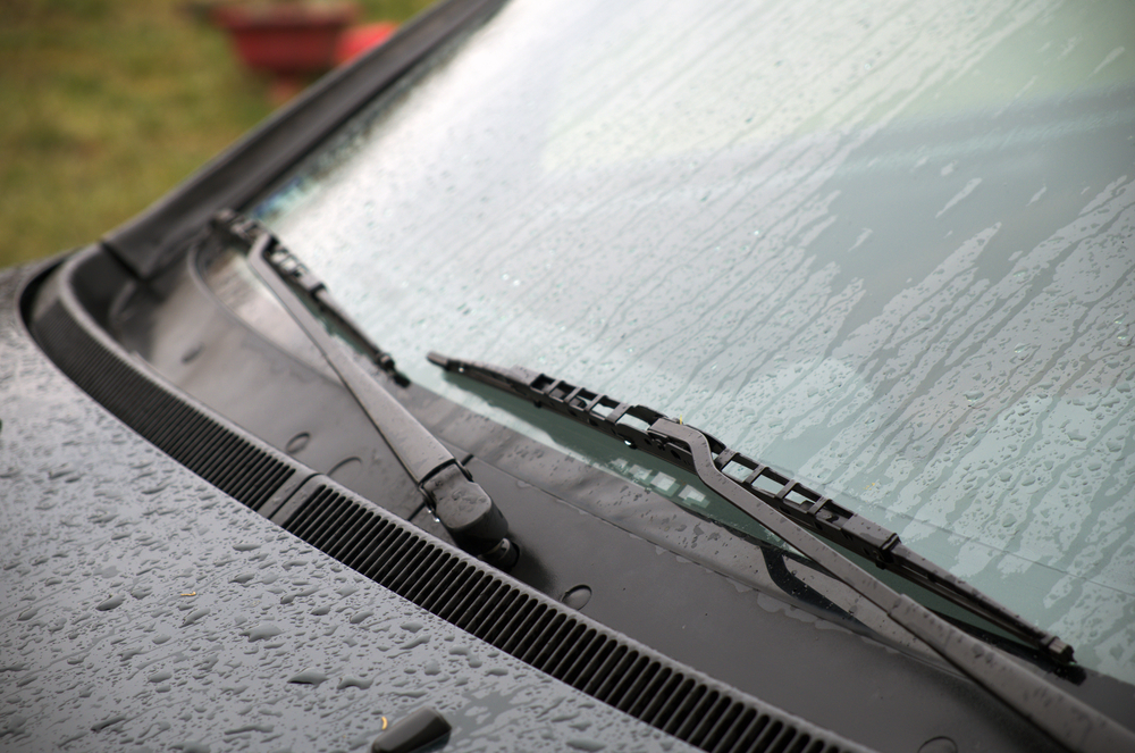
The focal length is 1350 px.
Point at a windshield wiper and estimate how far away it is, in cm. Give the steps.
Position in the image: (375, 396)
Edge pixels: (232, 212), (507, 567)
Span in the image = sqrt((507 - 232)^2 + (567 - 212)^2) = 449 px
True span: about 36.0 cm
Depth = focal length * true span / span in the image = 1350 * 36.0 / 449 = 108.2 cm
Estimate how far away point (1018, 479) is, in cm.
90.9
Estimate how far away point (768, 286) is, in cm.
108.1
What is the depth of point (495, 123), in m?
1.413
